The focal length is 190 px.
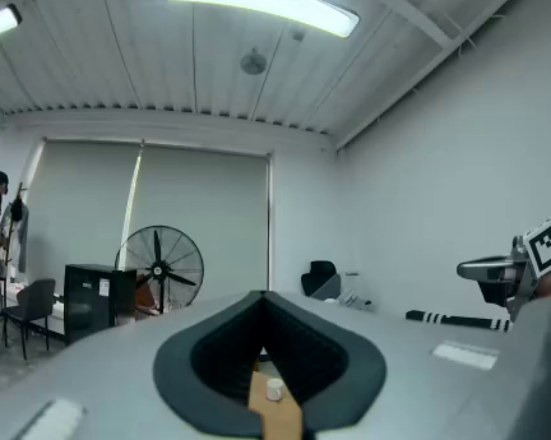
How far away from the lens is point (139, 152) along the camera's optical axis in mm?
2010

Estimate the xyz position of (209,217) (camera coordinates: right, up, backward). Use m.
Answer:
(-0.761, 0.021, -2.161)

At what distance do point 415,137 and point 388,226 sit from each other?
0.936 m

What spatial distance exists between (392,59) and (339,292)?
8.196 feet

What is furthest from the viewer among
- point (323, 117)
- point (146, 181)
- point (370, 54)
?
point (323, 117)

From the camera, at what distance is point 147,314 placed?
1.383m

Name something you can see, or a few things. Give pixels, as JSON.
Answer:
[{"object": "table", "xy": [279, 422]}]

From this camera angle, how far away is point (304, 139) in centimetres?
245.1

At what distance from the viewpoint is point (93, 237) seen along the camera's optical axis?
1694 millimetres

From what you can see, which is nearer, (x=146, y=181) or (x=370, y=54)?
(x=370, y=54)

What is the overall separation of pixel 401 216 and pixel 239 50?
216.2cm

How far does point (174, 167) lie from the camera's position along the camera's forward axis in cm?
212.3

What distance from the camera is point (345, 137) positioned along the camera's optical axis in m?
2.370

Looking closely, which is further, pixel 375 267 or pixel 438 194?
pixel 375 267

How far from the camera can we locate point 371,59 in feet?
4.361

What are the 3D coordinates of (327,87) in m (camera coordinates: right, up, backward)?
(0.569, 1.372, -1.716)

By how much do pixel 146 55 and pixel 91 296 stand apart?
1.986m

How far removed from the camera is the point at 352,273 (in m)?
2.068
